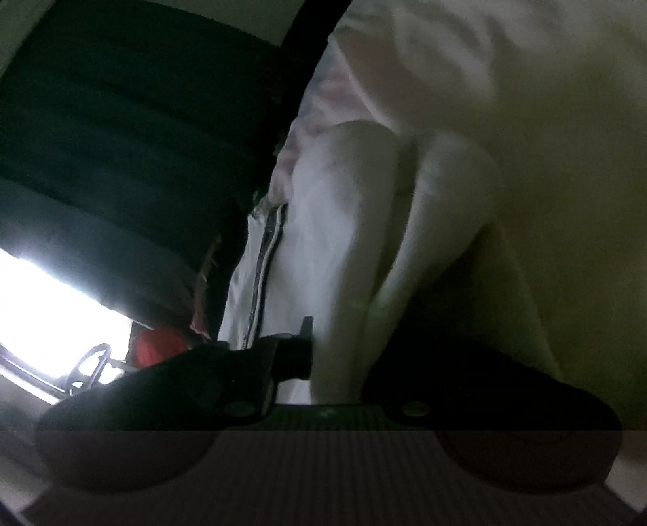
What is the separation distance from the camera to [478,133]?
5.60 inches

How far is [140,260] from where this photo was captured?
1.22 meters

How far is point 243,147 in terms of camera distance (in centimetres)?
139.3

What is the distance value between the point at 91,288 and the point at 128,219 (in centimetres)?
39.7

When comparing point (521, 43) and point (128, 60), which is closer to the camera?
point (521, 43)

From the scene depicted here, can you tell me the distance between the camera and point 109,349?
38.35 inches

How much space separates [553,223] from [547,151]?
0.04 metres

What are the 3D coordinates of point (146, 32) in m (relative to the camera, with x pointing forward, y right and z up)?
(1.128, -1.047, 1.276)

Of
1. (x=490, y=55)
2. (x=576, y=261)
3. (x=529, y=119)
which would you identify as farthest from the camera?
(x=490, y=55)

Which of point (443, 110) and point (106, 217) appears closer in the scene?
point (443, 110)

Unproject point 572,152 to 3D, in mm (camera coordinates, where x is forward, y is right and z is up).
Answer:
(91, 104, 43)

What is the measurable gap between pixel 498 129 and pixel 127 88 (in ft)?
5.69

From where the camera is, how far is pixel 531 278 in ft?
0.30

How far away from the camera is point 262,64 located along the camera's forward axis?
140.8 cm

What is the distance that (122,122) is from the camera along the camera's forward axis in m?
1.15

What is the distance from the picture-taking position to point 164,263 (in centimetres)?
126.1

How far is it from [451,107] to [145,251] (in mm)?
1420
